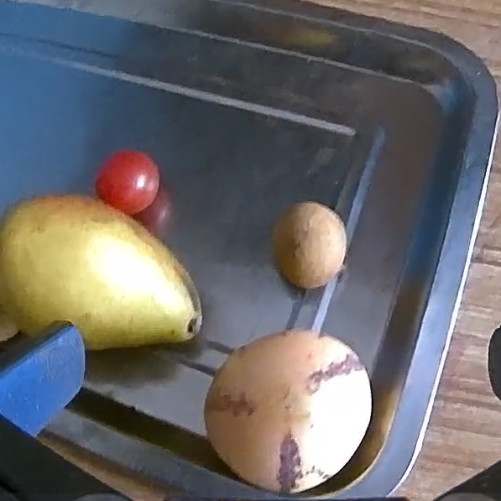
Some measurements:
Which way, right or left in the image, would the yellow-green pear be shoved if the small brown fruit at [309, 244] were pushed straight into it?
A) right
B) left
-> B
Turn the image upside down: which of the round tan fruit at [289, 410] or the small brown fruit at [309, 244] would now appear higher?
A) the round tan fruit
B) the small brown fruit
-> A
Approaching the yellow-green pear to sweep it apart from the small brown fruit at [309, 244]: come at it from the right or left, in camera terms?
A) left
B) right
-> B
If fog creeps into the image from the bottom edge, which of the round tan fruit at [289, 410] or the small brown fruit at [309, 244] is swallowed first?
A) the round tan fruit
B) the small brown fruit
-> A
